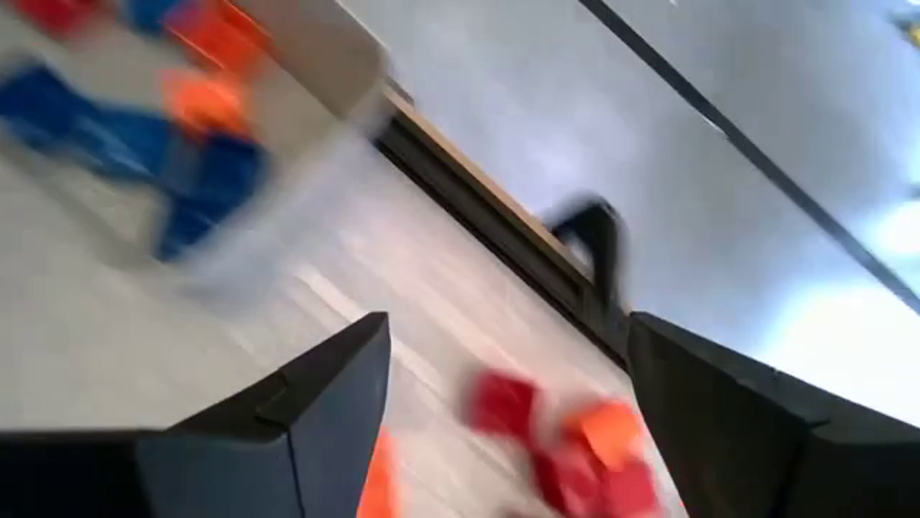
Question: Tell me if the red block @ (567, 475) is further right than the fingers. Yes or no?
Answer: yes

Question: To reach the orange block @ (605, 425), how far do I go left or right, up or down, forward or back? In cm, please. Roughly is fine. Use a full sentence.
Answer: To bring the fingertips to the orange block @ (605, 425), the gripper must move 6 cm right, 11 cm down and 10 cm forward.

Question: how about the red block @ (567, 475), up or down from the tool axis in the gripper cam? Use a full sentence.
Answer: For pointing at the red block @ (567, 475), the required shift in the wrist image is down.

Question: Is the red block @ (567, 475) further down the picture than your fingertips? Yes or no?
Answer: Yes.

